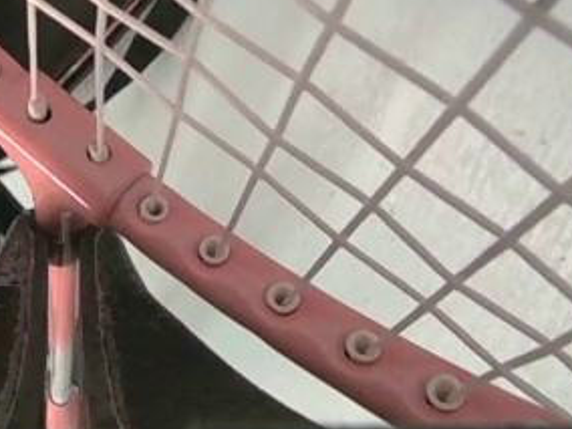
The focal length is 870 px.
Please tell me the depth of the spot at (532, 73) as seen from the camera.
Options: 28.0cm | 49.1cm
28.0cm
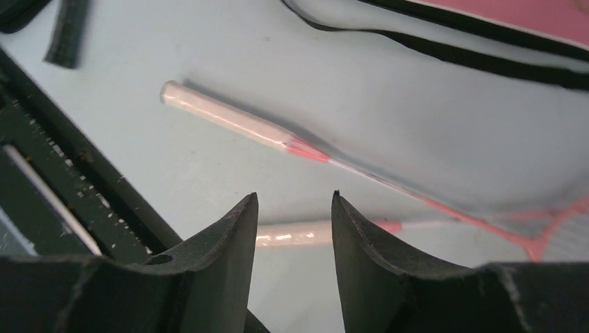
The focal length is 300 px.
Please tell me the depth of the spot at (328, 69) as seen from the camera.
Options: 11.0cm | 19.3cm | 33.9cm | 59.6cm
33.9cm
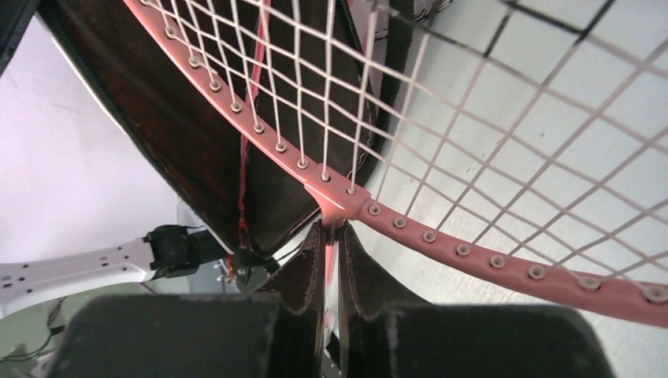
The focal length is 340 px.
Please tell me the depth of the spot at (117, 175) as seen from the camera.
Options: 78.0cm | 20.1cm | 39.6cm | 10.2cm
78.0cm
